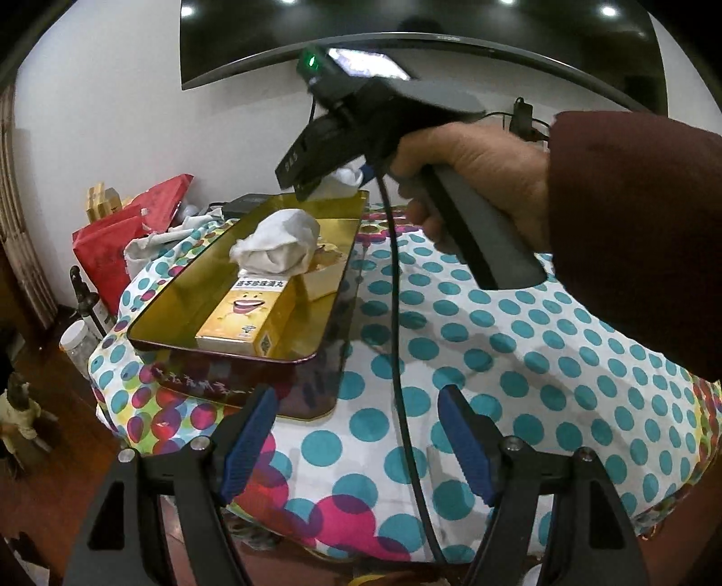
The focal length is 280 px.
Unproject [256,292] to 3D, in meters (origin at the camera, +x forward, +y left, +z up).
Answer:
(0.214, 0.080, 0.015)

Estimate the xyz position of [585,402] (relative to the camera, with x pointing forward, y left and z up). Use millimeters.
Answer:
(150, -177, -70)

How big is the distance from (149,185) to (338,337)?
0.778 m

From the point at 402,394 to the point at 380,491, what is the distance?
0.223ft

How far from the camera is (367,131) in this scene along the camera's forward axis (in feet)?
0.399

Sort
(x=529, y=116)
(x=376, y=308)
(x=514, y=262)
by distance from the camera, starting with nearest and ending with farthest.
1. (x=514, y=262)
2. (x=376, y=308)
3. (x=529, y=116)

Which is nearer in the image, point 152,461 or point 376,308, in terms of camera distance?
point 152,461

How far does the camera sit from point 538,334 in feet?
0.699

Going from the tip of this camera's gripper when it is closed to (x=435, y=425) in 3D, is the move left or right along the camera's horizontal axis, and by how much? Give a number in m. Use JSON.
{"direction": "right", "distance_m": 0.049}

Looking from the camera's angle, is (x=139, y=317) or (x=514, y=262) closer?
(x=514, y=262)

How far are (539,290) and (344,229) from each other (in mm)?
277

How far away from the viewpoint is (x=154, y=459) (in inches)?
2.45

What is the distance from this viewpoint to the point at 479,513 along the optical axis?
108 millimetres

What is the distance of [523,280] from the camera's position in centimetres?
11.7

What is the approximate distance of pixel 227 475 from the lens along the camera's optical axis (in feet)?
0.207

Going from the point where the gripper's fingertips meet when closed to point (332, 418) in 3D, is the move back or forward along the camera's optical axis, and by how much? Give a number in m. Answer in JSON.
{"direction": "forward", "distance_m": 0.035}

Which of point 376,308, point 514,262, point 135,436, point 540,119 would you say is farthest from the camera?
point 540,119

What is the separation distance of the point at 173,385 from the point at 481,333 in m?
0.251

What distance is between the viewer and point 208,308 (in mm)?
253

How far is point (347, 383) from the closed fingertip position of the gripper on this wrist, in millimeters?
59

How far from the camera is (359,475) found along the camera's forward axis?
13.4 centimetres

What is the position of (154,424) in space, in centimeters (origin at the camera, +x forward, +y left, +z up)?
(15.2, 14.9, -8.4)

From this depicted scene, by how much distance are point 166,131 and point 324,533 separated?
80.5 cm

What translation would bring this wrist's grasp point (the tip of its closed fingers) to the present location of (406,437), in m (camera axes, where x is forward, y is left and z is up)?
(0.021, -0.030, -0.040)

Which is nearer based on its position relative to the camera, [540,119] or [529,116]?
[529,116]

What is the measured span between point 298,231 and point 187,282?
117mm

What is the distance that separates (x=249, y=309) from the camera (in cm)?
19.6
